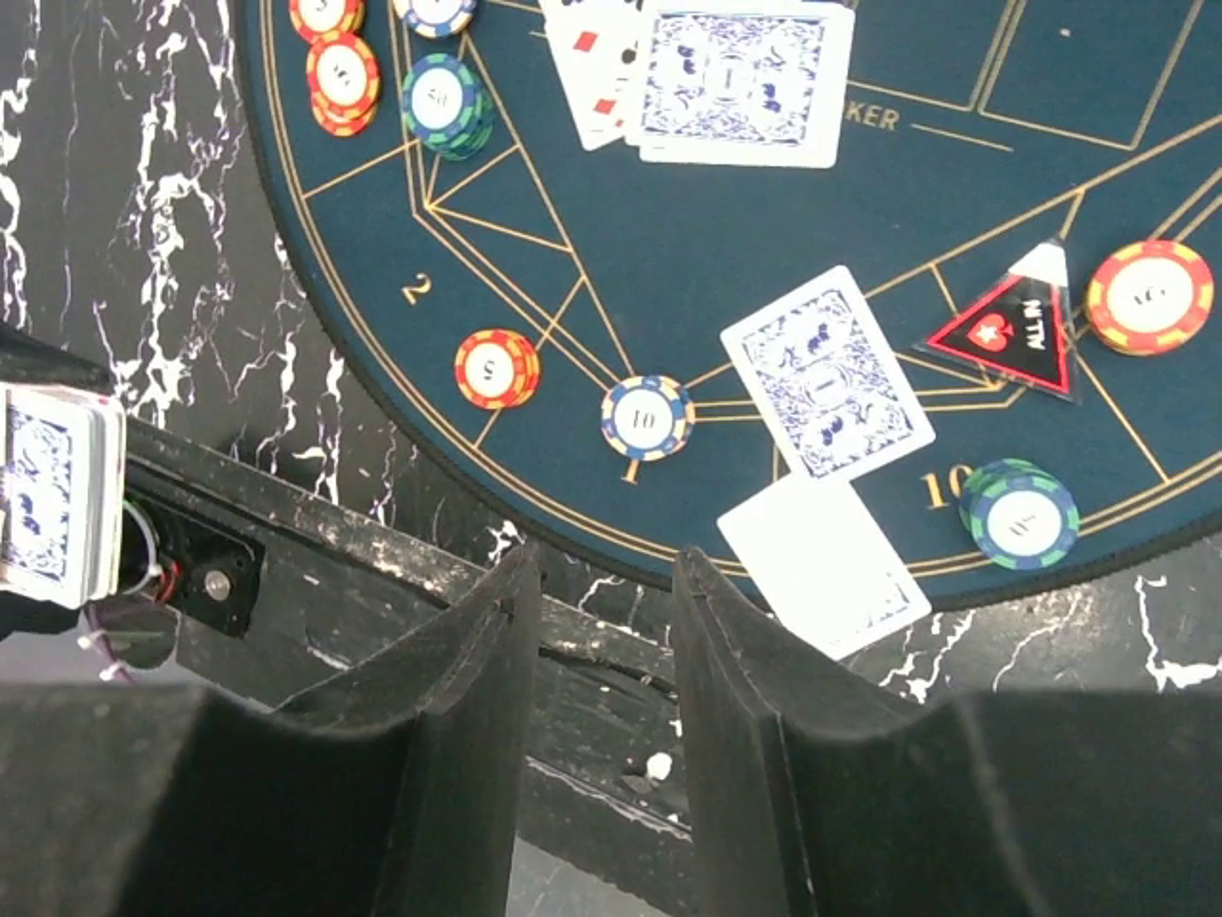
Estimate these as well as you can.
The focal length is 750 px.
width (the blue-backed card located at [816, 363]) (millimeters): 63
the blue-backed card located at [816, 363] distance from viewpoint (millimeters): 342
